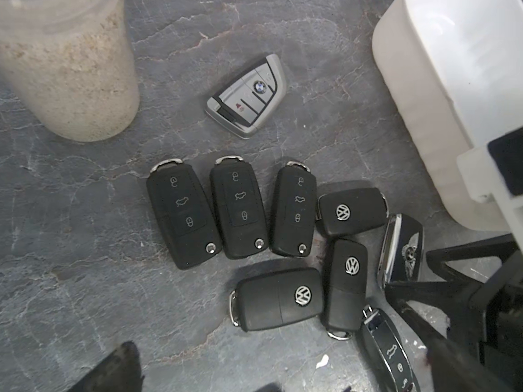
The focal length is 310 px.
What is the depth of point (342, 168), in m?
0.272
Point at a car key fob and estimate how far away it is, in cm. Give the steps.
Pixel: (182, 211)
Opposite edges: (157, 221), (207, 202)
Apparent size = sqrt((207 - 157)**2 + (221 - 202)**2) = 53 px
Physical size ~ 3.3 cm
Distance = focal length * physical size / apparent size = 310 * 3.3 / 53 = 19.3 cm
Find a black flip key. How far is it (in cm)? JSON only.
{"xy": [349, 256], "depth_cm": 23.8}
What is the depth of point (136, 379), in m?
0.093
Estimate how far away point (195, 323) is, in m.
0.203
